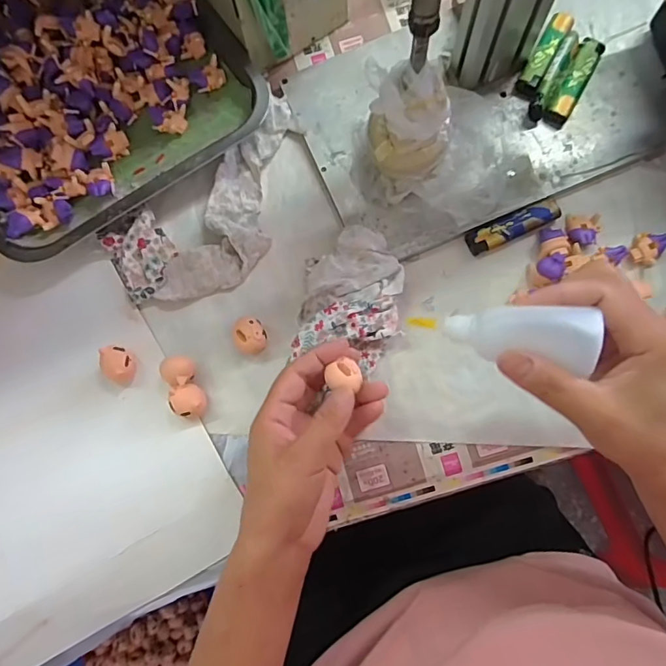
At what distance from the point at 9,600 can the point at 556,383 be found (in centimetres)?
42.4

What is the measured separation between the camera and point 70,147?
40.6 centimetres

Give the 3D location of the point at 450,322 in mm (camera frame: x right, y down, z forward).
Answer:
(69, -6, 283)

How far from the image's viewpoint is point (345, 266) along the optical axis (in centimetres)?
39.6

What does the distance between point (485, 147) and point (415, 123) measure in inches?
4.80

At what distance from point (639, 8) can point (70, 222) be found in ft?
1.75

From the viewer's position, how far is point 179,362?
386 mm

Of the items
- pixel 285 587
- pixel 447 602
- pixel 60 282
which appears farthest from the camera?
pixel 60 282

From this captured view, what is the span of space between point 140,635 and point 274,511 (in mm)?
707

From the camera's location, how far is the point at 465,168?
0.41 meters

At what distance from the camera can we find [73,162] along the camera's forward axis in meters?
0.41

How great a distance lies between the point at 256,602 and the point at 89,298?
0.913ft

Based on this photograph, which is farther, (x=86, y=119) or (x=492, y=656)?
(x=86, y=119)

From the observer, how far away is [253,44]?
0.42m

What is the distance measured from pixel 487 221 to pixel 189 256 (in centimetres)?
25.0

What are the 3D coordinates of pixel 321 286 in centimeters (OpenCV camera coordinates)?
(-0.9, -3.8, 39.1)

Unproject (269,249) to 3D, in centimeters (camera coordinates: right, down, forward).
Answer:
(-5.4, -7.2, 41.3)

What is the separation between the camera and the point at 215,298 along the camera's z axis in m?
0.41

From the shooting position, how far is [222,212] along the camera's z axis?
419 millimetres

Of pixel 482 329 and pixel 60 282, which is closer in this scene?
pixel 482 329

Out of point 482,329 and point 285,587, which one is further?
point 285,587

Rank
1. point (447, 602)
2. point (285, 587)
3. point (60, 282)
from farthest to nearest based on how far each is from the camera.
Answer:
1. point (60, 282)
2. point (447, 602)
3. point (285, 587)

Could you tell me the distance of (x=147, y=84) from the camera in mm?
423
